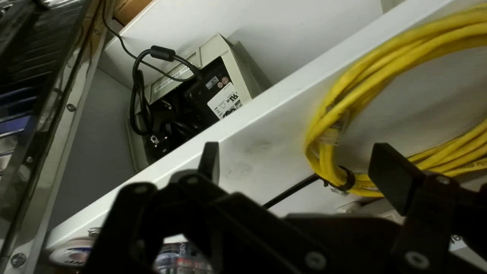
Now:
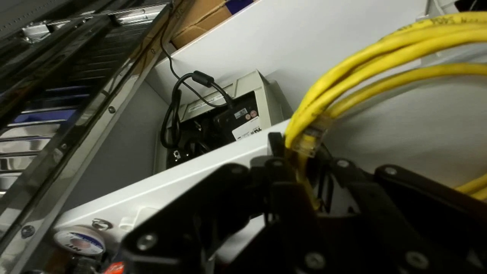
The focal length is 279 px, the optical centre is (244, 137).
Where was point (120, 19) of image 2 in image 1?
[46, 1]
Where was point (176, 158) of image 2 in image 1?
[155, 143]
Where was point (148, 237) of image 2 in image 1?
on the gripper
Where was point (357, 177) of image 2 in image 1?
on the gripper
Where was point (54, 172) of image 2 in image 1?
[27, 191]
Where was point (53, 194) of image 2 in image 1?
[35, 213]
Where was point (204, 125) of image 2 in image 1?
[175, 102]
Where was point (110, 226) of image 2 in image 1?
hidden
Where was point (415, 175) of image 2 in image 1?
on the gripper
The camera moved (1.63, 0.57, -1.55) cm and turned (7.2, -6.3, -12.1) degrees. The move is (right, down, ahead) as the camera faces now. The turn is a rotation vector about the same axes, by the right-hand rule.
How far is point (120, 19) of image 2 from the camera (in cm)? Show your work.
In image 1: (46, 1)
Lens distortion: small
With the camera's turn undone = (46, 1) rotated by (-7.2, 6.3, 12.1) degrees = (123, 18)
Shift in x = 123 - 120 = 3 px, too small to triangulate
Depth by eye ≈ 66.6 cm
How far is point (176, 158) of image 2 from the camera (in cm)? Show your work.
In image 1: (155, 143)
Lens distortion: small
With the camera's turn undone = (155, 143) rotated by (-7.2, 6.3, 12.1) degrees = (184, 162)
Shift in x = 184 - 176 = 8 px, too small to triangulate
Depth by eye ≈ 46.9 cm
